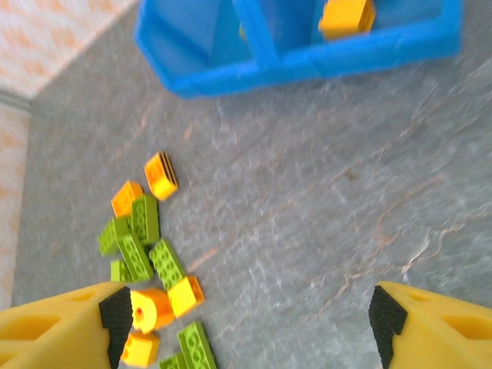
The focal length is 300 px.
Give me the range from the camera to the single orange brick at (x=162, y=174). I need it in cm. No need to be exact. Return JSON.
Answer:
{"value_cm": 40}
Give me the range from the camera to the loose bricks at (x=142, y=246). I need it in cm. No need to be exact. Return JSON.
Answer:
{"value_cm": 40}
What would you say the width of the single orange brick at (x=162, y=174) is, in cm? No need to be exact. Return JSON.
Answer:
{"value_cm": 4}
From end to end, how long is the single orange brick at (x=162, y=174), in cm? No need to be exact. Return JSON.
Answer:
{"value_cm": 6}
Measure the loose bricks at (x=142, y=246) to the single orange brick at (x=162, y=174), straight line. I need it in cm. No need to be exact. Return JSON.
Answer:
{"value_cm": 10}
